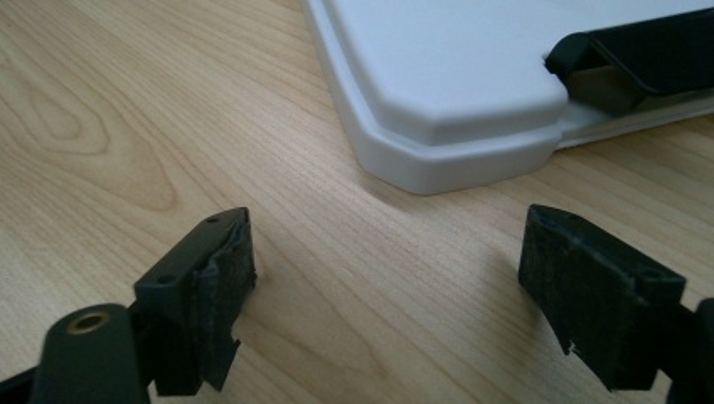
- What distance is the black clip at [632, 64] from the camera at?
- approximately 9.0 cm
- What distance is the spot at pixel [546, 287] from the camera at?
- approximately 7.9 cm
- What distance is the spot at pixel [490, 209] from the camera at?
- approximately 11.5 cm
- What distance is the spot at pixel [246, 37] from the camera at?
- approximately 15.5 cm
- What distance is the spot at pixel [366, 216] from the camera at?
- approximately 11.5 cm
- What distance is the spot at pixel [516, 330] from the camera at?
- approximately 9.8 cm
